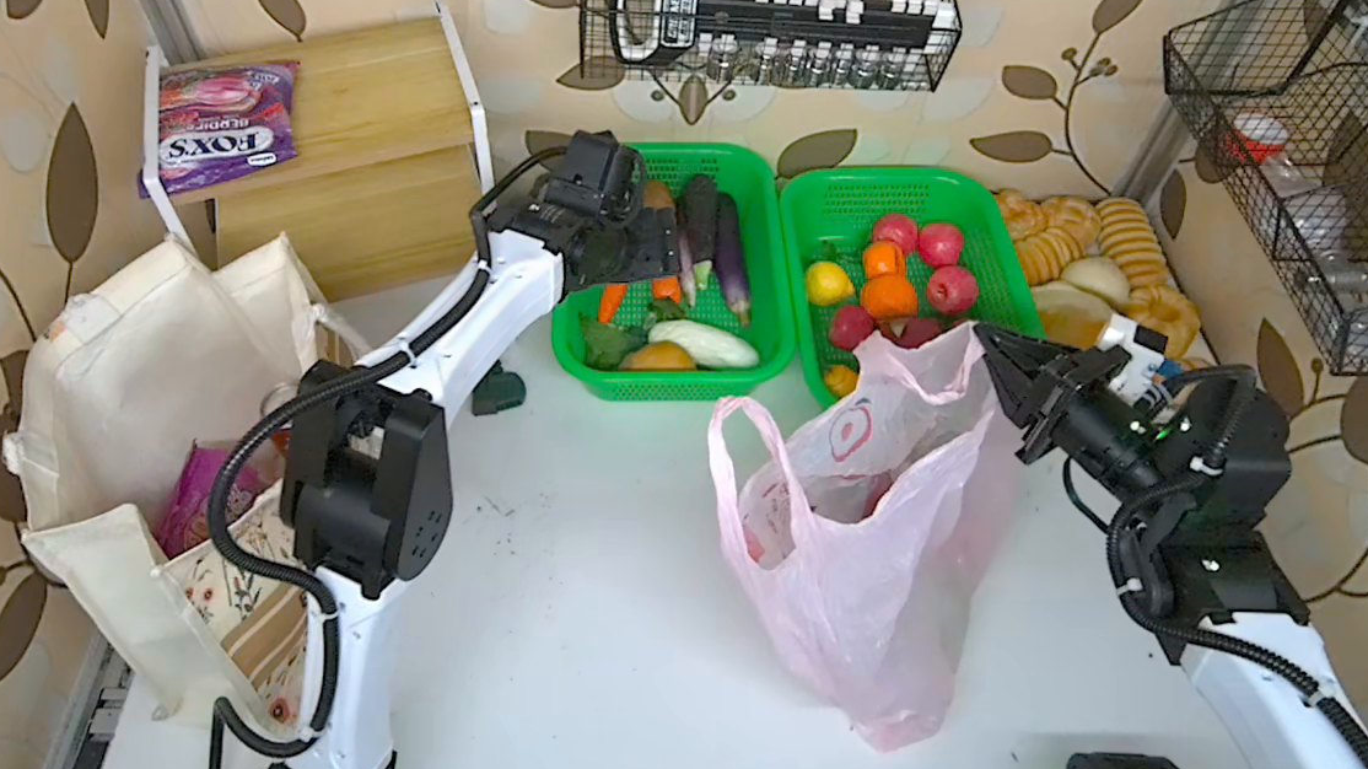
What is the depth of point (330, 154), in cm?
81.9
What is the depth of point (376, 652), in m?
0.61
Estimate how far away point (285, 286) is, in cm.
79.6
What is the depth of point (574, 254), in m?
0.70
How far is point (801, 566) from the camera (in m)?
0.68
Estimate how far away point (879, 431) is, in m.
0.81
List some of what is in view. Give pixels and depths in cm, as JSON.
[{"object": "yellow lemon", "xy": [827, 284], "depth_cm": 108.0}, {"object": "purple Fox's candy bag", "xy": [221, 121], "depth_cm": 81.4}, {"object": "purple eggplant", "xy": [731, 262], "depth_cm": 112.6}]
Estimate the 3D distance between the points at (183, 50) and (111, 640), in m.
0.66
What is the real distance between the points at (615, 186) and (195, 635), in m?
0.47
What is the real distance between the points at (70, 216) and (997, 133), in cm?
104.7
